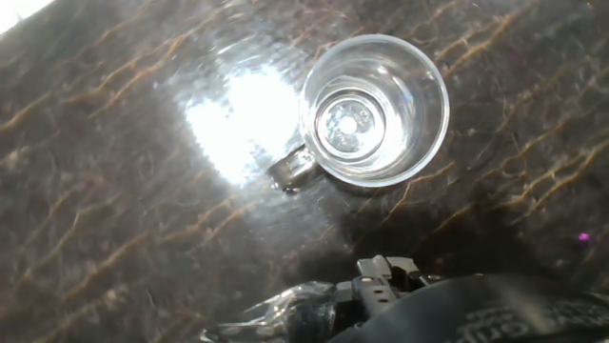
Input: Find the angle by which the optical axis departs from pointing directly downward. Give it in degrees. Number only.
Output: 2
